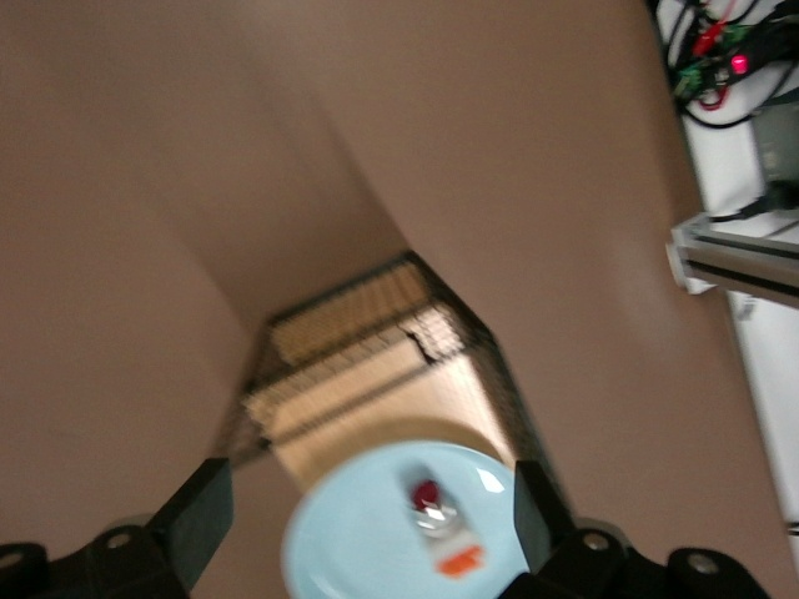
fingertip-to-plate at x=353, y=542 lateral offset: Left: 2.7 cm
TCP to the plate at x=353, y=542 along tool axis: 18.6 cm
vertical gripper jog to the plate at x=353, y=542 in wrist frame: Down: 13.3 cm
